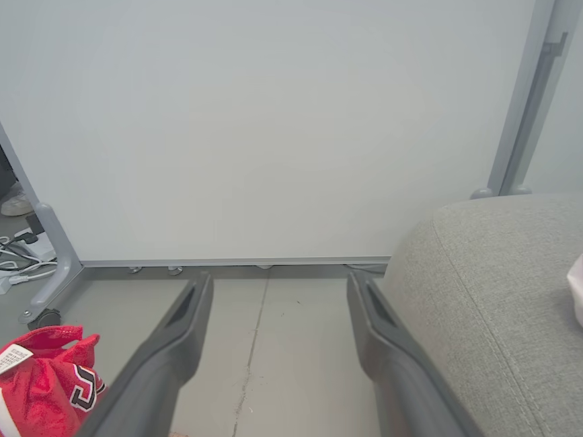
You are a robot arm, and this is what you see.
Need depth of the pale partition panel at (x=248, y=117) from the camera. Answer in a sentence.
The camera is 58.6 centimetres from the pale partition panel at (x=248, y=117).
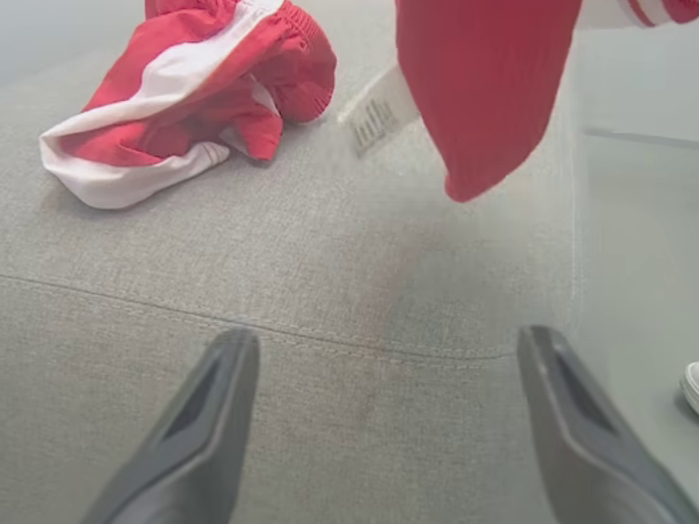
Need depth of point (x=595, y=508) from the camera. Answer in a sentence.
The camera is 6.9 centimetres from point (x=595, y=508).
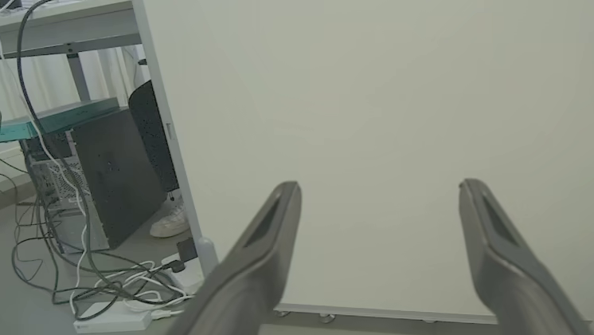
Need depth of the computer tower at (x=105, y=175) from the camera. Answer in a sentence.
The camera is 148.0 centimetres from the computer tower at (x=105, y=175).
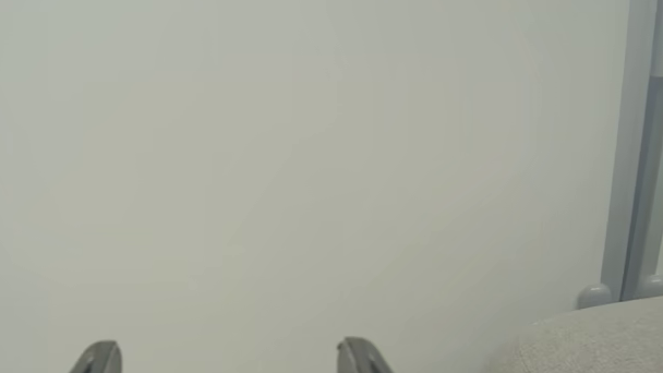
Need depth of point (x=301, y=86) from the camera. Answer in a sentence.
The camera is 64.0 centimetres from point (x=301, y=86).
